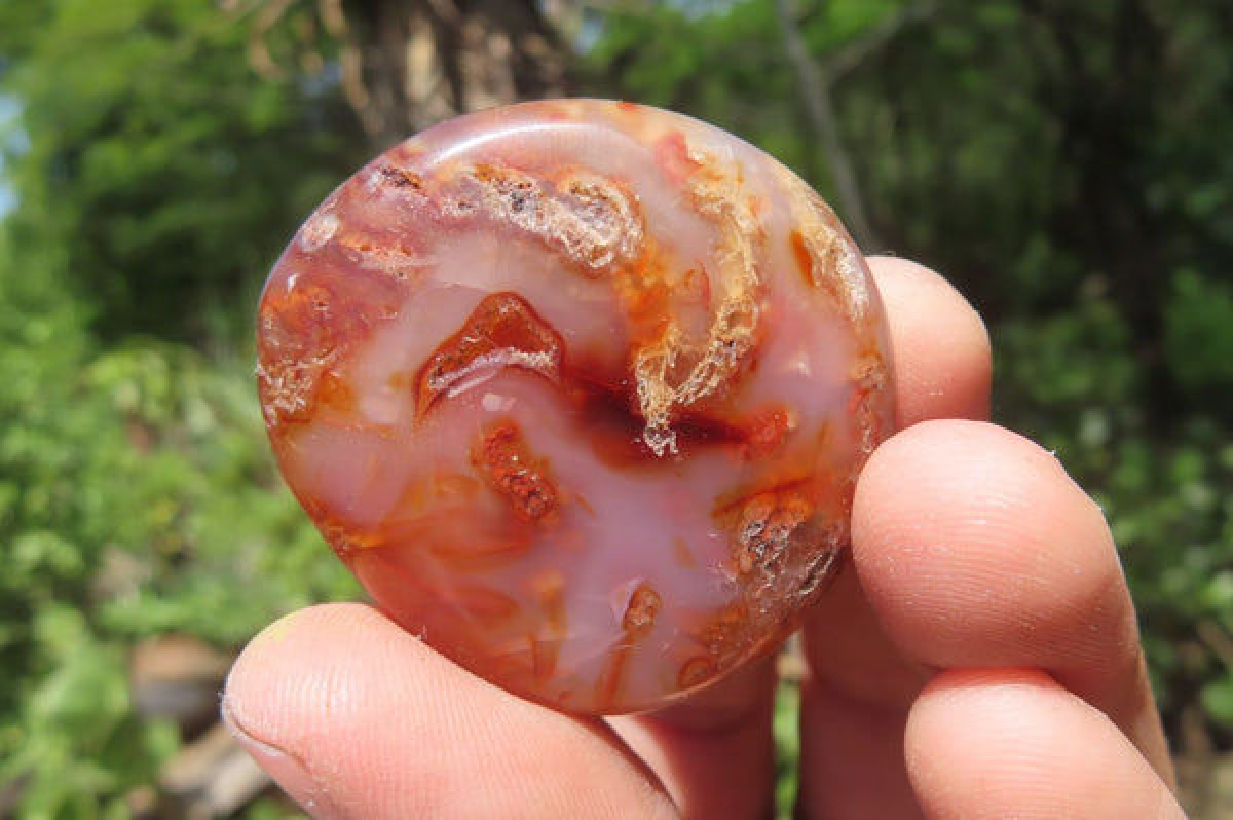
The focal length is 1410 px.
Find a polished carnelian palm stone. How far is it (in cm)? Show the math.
Position in the image: (578, 397)
Edge pixels: (301, 237), (843, 545)
Size in the image = √((843 − 301)² + (545 − 237)²) = 623 px
Actual size ≈ 5.3 cm
Distance from the camera = focal length × actual size ÷ size in the image = 1410 × 5.3 ÷ 623 = 12.0 cm
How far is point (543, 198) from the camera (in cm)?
11.8
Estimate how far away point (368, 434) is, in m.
0.12
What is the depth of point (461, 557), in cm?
12.1
